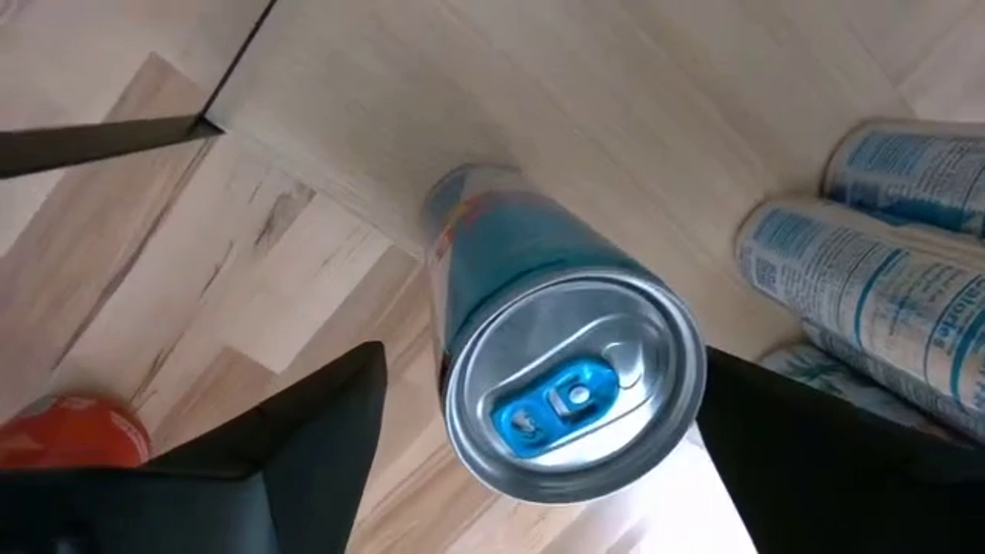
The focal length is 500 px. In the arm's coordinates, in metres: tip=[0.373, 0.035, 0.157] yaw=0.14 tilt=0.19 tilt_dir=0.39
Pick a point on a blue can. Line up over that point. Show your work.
Blue can: pixel (568, 370)
Spot straight below the gripper: (550, 362)
Offset right in the image ≈ 0.000 m
Offset up in the image ≈ 0.005 m
Image right, in the arm's axes = (cos(yaw), sin(yaw)) = (cos(0.14), sin(0.14)) = (0.990, 0.140)
Image up, in the arm's axes = (-sin(yaw), cos(yaw)) = (-0.140, 0.990)
Move = offset right · image right + offset up · image up = 0.000 · (0.990, 0.140) + 0.005 · (-0.140, 0.990) = (-0.001, 0.005) m
New position = tip + move = (0.373, 0.035) + (-0.001, 0.005) = (0.372, 0.040) m
Distance to move = √((-0.001)² + 0.005²) = 0.005 m
Lined up to begin with (within 0.02 m)? 0.005 < 0.02, so yes
